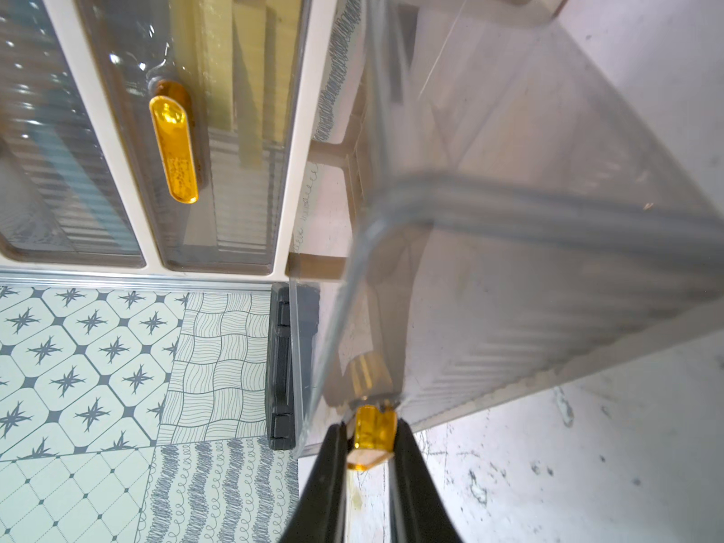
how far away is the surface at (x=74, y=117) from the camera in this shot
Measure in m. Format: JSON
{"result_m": 0.125}
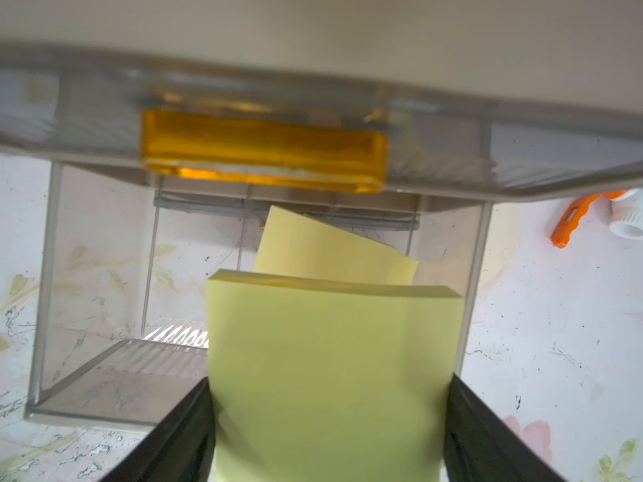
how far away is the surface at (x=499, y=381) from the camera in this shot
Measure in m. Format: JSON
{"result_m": 0.277}
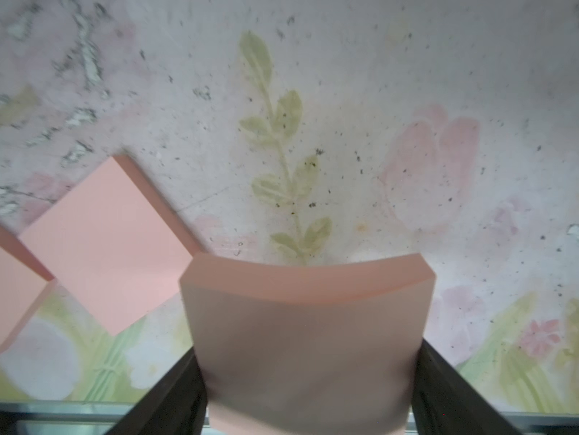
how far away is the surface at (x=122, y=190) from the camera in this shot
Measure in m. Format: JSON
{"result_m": 0.139}
